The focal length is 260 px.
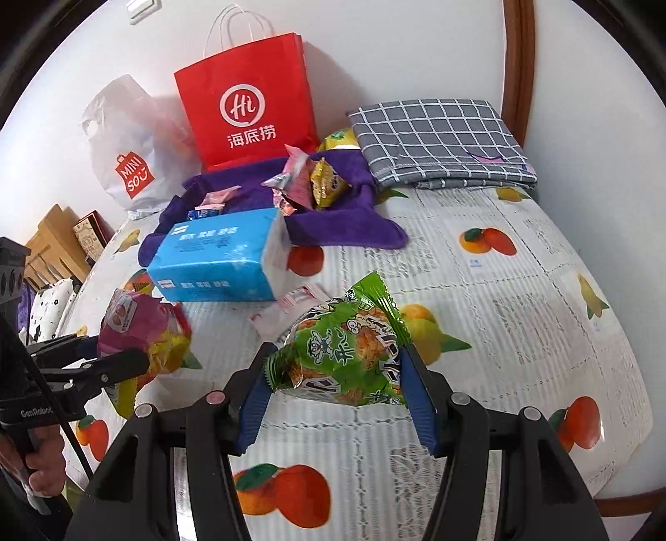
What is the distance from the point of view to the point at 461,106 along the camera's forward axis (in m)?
0.404

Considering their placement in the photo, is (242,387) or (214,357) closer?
(242,387)

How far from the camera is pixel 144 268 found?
322 mm

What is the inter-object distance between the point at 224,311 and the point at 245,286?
0.043m

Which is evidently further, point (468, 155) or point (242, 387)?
point (468, 155)

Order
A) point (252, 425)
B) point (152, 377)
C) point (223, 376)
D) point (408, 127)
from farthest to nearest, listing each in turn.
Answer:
1. point (408, 127)
2. point (223, 376)
3. point (152, 377)
4. point (252, 425)

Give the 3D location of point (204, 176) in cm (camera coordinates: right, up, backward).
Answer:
(-27.1, 21.6, -43.6)

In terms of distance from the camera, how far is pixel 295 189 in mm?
329

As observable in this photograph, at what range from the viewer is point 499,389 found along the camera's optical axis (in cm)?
16.7

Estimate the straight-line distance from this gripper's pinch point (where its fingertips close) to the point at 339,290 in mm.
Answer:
131

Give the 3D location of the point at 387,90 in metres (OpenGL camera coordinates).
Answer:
(0.102, 0.402, -0.419)

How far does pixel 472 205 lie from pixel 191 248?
375 millimetres

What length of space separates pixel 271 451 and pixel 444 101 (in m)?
0.629

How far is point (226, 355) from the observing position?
21.8 cm

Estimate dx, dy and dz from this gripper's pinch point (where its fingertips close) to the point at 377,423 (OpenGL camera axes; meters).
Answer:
(0.028, -0.066, -0.038)

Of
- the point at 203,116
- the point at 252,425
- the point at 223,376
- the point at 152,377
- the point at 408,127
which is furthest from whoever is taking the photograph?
the point at 408,127

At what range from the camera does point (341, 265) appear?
0.278 metres

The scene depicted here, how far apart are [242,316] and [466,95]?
61.8 cm

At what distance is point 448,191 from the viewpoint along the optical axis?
0.364 m

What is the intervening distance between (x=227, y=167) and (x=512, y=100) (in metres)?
0.653

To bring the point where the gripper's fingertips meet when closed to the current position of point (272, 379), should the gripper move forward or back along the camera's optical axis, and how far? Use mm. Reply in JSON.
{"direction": "back", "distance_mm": 26}

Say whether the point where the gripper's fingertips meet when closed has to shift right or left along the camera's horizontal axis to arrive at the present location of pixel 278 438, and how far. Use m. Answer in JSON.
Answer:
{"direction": "left", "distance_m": 0.047}

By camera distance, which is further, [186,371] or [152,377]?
[186,371]

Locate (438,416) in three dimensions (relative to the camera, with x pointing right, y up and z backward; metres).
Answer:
(0.031, -0.042, -0.068)

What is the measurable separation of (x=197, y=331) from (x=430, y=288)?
0.244 meters

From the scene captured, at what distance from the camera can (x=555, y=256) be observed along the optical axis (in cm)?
24.6

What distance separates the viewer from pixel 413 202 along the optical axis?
348 millimetres
